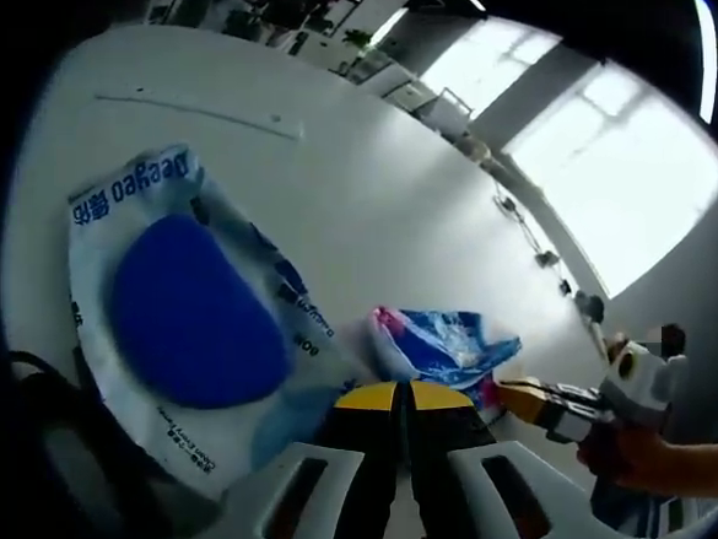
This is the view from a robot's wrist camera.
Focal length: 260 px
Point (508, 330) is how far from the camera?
28.1 centimetres.
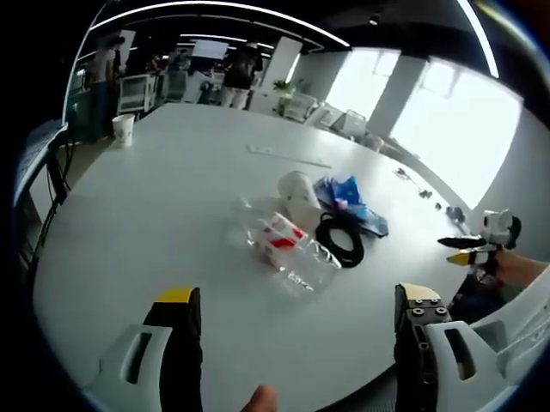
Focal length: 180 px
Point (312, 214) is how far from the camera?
31.1 centimetres.
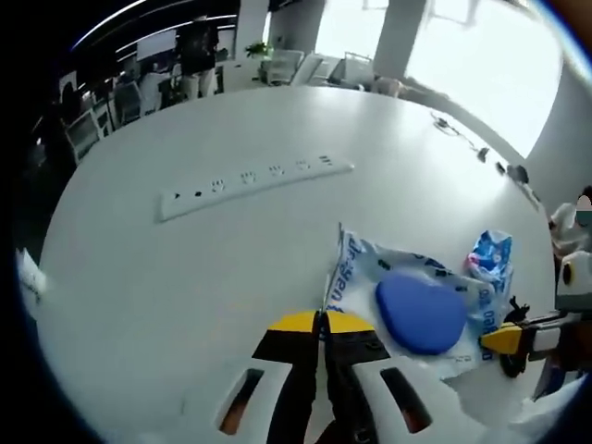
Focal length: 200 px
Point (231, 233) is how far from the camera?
19.7 centimetres.
